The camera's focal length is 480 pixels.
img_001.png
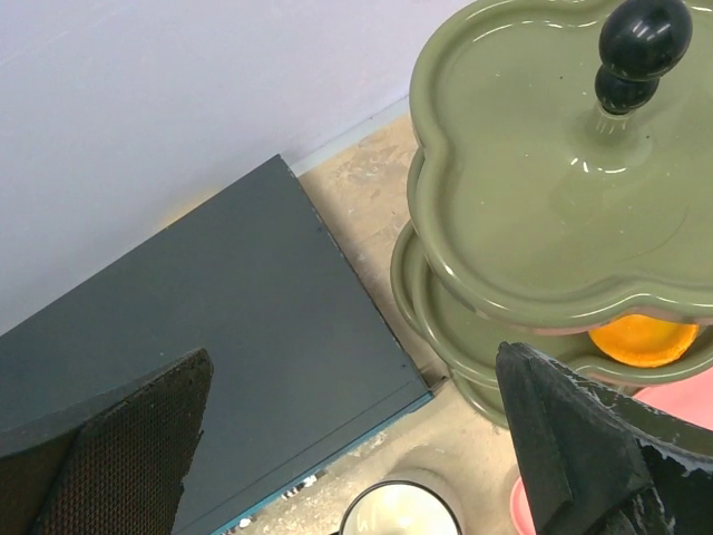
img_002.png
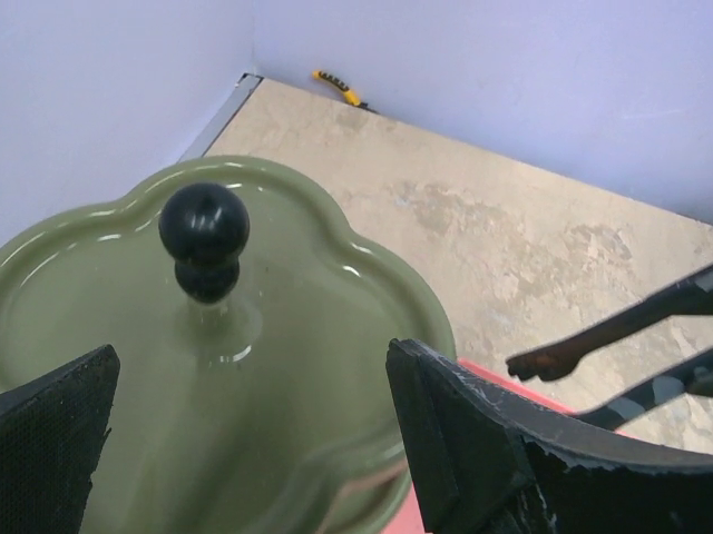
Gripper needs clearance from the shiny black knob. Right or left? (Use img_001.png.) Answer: left
